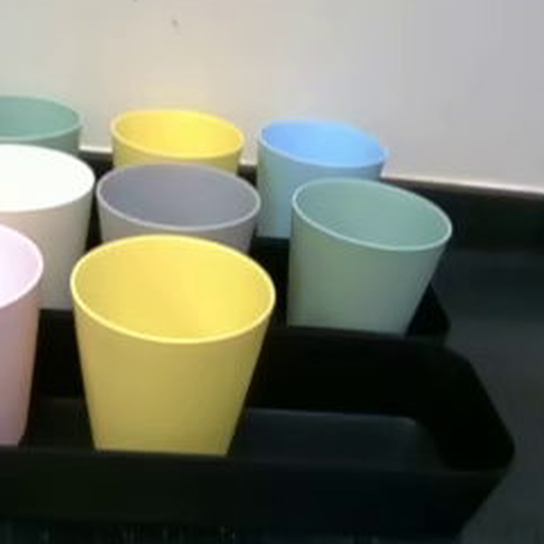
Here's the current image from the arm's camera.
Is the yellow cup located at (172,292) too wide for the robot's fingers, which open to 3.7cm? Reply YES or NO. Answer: YES
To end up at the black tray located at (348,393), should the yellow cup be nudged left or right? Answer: right
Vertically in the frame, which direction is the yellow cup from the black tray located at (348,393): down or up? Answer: up
